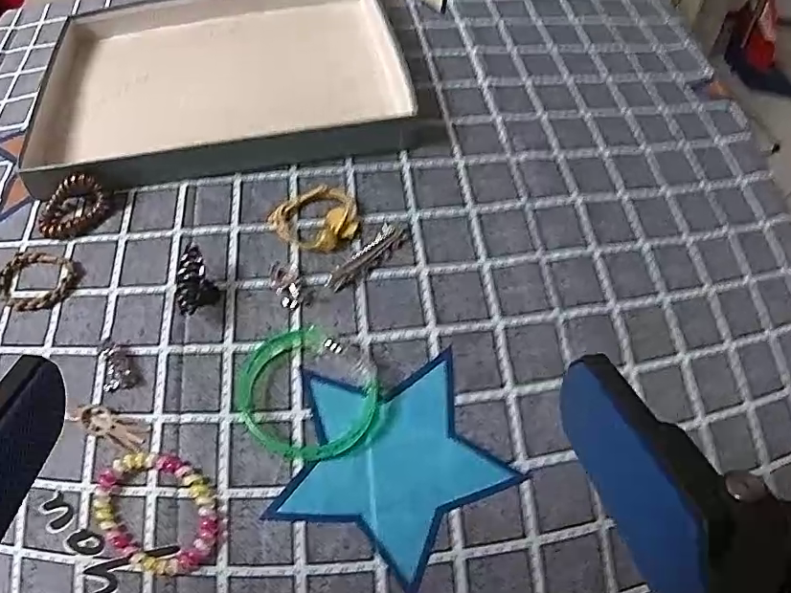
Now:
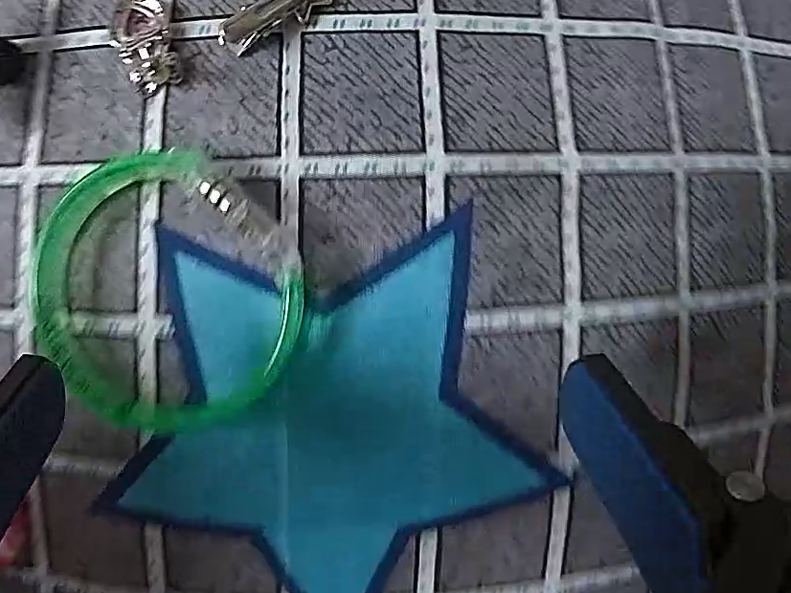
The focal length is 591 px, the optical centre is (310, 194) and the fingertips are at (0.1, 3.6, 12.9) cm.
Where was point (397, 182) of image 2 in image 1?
[415, 341]
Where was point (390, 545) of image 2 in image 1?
[433, 518]
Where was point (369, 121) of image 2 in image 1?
[399, 316]
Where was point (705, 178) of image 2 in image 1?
[575, 320]
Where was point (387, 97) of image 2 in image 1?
[406, 304]
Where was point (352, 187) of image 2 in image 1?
[394, 345]
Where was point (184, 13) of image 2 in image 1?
[305, 272]
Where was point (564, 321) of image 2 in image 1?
[506, 395]
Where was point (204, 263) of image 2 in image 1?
[325, 383]
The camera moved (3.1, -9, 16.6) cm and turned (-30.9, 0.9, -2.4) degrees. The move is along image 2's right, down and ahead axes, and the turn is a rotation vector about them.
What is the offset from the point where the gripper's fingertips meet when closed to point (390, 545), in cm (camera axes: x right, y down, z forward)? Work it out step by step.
Match in image 1: (433, 518)
Lens distortion: significant, but it mostly cancels in the depth
With the camera's turn undone = (433, 518) rotated by (30.9, -0.9, 2.4) degrees = (403, 175)
Shift in y = 175 - 545 = -370 px
Pixels from centre = 175 - 194 = -19 px
Depth = (focal length · move down - pixels from centre · move ahead) / shift = (591 · (-9) - (-19) · 16.6) / (-370) = (-5319 - (-315.4)) / (-370) = -5003.6 / (-370) = 13.5 cm
Right of the camera ≈ 2.1 cm
Down from the camera ≈ 9.3 cm
From the fingertips = (right, down, depth) - fingertips = (2.1, 9.3, 13.5) - (0.1, 3.6, 12.9) = (2.0, 5.7, 0.6) cm
Between the fingers? no
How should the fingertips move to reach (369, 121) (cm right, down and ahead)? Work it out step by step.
Match in image 1: (399, 316)
Lens distortion: small
With the camera's turn undone = (399, 316) rotated by (30.9, -0.9, 2.4) degrees = (394, -8)
Shift in y = -8 - 121 = -129 px
Pixels from centre = -8 - 194 = -202 px
Depth = (focal length · move down - pixels from centre · move ahead) / shift = (591 · (-9) - (-202) · 16.6) / (-129) = (-5319 - (-3353.2)) / (-129) = -1965.8 / (-129) = 15.2 cm
Right of the camera = (x - centre x) · depth / focal length = (369 - 310) · 15.2 / 591 = 1.5 cm
Down from the camera = (y - centre y) · depth / focal length = (121 - 194) · 15.2 / 591 = -1.9 cm
From the fingertips = (right, down, depth) - fingertips = (1.5, -1.9, 15.2) - (0.1, 3.6, 12.9) = (1.4, -5.5, 2.3) cm
Between the fingers? no
